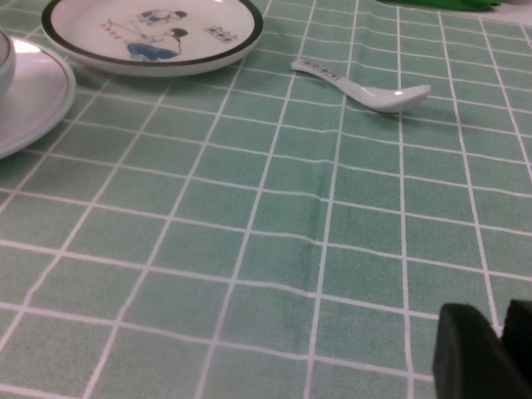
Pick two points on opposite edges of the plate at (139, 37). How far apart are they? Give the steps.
Physical span ~ 17.1 cm
Edge pixels: (49, 38), (259, 38)
Span in the image = 259 - 49 = 210 px
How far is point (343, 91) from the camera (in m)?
0.438
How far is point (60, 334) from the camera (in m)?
0.246
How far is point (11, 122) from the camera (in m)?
0.337
